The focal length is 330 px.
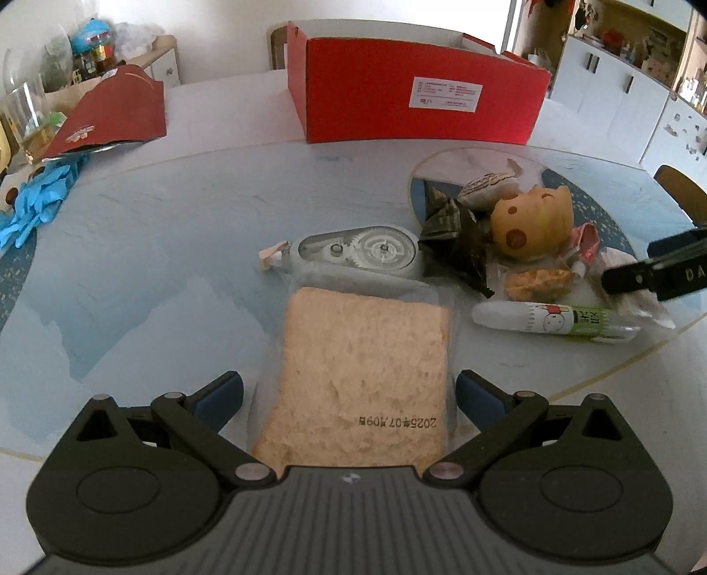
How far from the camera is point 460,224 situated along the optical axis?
0.601 feet

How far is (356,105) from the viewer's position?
0.276 meters

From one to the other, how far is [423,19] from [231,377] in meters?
1.361

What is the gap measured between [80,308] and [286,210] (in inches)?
6.69

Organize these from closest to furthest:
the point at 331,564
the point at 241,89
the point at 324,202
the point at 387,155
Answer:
the point at 331,564, the point at 324,202, the point at 387,155, the point at 241,89

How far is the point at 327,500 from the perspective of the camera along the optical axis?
0.169 ft

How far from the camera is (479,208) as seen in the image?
0.753ft

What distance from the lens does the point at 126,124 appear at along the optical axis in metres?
0.305

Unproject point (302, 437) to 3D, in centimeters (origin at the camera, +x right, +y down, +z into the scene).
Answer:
(-1.8, 5.5, 11.9)

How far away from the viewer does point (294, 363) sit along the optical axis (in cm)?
13.9

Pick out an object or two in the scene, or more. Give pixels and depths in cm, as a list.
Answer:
- red open box (415, 84): 26.5 cm
- yellow plush (530, 225): 18.6 cm
- chair (276, 40): 85.3 cm
- dark wrapper (455, 239): 17.8 cm
- correction tape dispenser (358, 254): 19.2 cm
- red lid (115, 115): 30.3 cm

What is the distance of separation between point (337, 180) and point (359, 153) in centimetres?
5.4

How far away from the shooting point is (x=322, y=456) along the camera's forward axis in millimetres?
115

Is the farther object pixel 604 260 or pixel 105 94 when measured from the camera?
pixel 105 94

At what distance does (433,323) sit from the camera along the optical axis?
0.511 feet

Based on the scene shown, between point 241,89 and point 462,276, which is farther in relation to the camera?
point 241,89

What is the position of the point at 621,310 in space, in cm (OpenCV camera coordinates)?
(19.2, 1.1, 17.5)

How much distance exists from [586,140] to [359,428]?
1.946 feet
